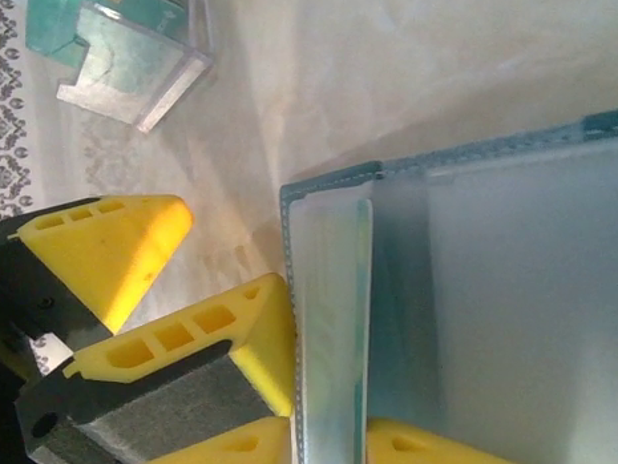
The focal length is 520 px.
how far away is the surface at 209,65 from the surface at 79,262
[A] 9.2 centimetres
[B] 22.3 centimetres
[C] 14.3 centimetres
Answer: A
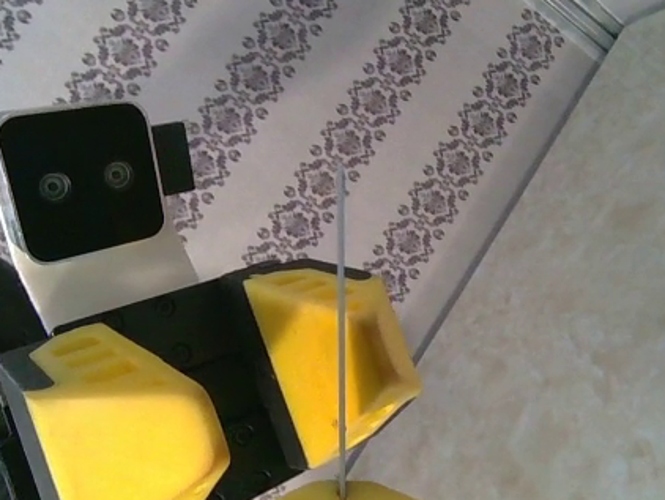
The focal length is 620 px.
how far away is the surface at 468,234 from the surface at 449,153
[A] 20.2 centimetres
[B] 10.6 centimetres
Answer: B
